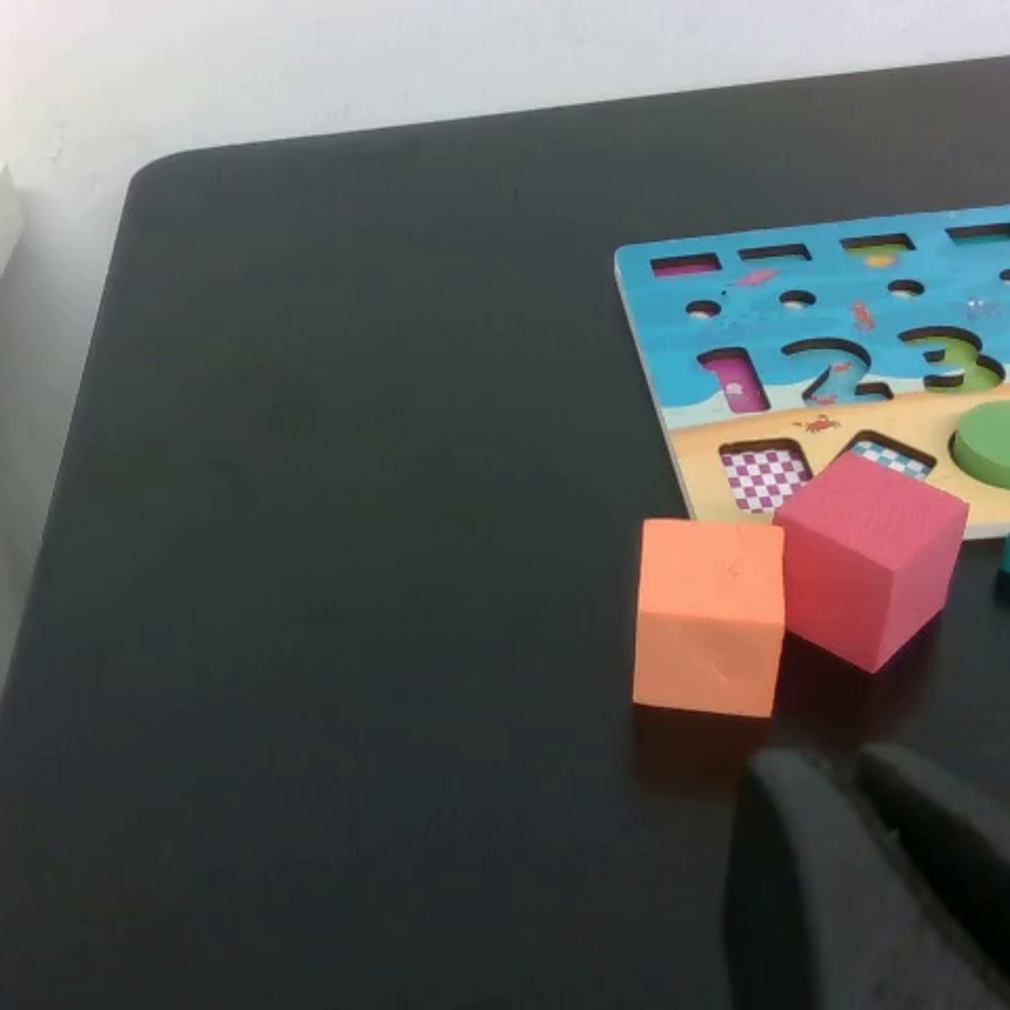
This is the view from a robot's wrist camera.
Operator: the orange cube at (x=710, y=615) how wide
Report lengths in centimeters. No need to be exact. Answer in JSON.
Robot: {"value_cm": 4}
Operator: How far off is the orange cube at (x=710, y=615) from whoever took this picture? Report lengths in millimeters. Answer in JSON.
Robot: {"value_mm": 330}
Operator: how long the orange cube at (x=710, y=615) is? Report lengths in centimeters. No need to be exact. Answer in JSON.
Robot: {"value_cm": 5}
